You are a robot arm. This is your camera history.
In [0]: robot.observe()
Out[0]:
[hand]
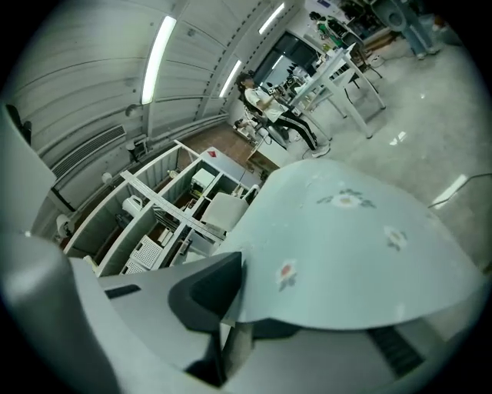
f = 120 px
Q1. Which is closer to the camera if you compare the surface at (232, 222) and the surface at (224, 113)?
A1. The surface at (232, 222)

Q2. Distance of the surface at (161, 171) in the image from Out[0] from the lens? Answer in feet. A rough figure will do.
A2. 5ft

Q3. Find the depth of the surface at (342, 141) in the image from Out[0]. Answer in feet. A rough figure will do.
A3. 4ft

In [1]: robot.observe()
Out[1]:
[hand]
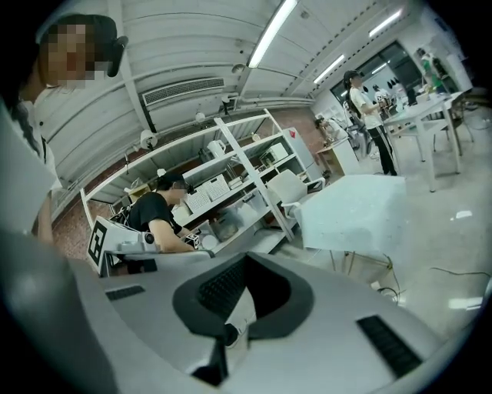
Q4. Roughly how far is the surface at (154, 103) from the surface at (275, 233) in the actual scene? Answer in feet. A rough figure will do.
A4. 8ft

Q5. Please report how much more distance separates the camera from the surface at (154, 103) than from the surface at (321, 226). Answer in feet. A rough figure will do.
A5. 2ft

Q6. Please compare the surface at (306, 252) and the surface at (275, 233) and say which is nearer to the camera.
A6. The surface at (306, 252)

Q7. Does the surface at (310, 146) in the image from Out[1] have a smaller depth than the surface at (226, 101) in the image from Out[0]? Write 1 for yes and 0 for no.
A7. 1

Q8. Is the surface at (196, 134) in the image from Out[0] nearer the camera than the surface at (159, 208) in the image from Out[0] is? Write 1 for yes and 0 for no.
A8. 0

